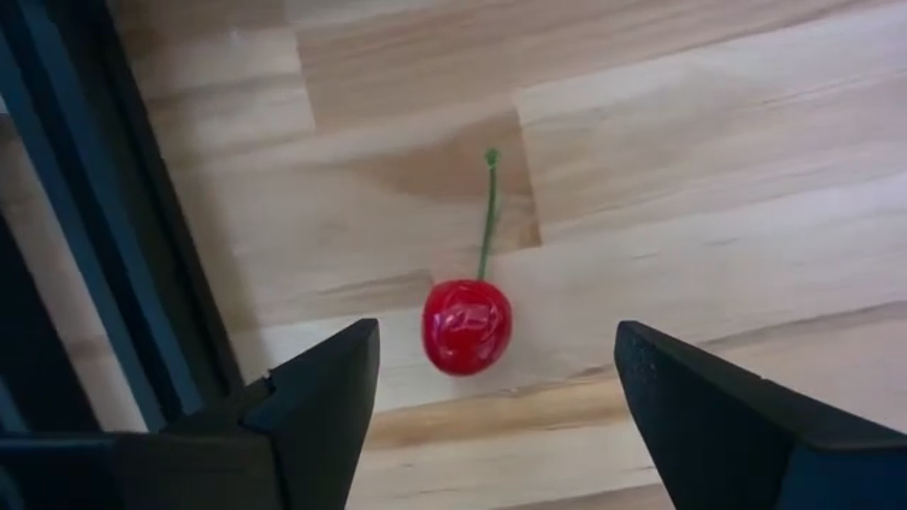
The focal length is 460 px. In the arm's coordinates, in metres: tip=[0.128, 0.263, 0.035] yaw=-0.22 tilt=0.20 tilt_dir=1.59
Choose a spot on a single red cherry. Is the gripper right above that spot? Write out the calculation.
Single red cherry: at (468, 326)
Where the gripper would land: (498, 325)
Offset right in the picture ≈ -0.008 m
Offset up in the picture ≈ 0.000 m
Picture right, in the arm's axes = (cos(yaw), sin(yaw)) = (cos(-0.22), sin(-0.22)) = (0.976, -0.218)
Picture up, in the arm's axes = (-sin(yaw), cos(yaw)) = (0.218, 0.976)
Move = offset right × picture right + offset up × picture up = -0.008 × (0.976, -0.218) + 0.000 × (0.218, 0.976) = (-0.008, 0.002) m
Target = tip + move = (0.128, 0.263) + (-0.008, 0.002) = (0.120, 0.265) m
Length of the move = √((-0.008)² + 0.002²) = 0.008 m
Lined up (within 0.02 m)? 0.008 < 0.02, so yes
